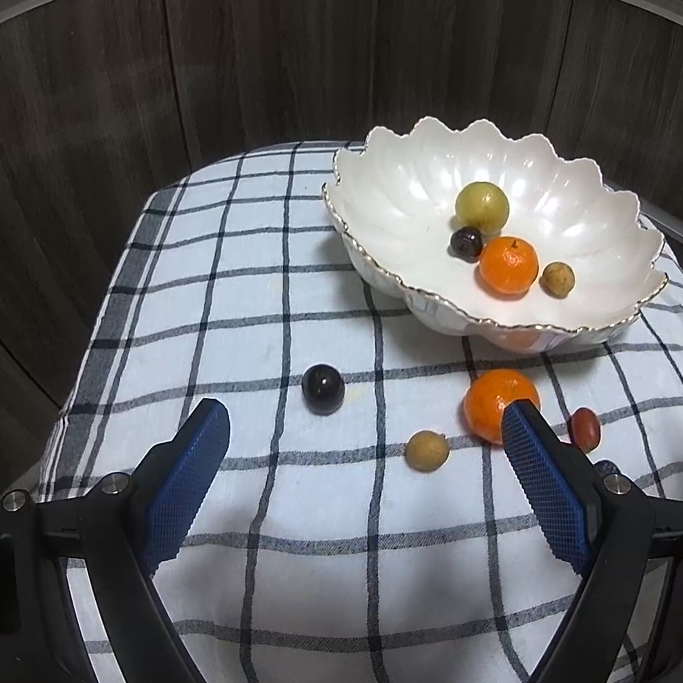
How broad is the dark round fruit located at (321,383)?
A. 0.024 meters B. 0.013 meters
A
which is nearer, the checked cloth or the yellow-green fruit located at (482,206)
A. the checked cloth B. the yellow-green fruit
A
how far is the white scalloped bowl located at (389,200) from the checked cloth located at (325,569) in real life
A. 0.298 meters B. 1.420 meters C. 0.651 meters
A
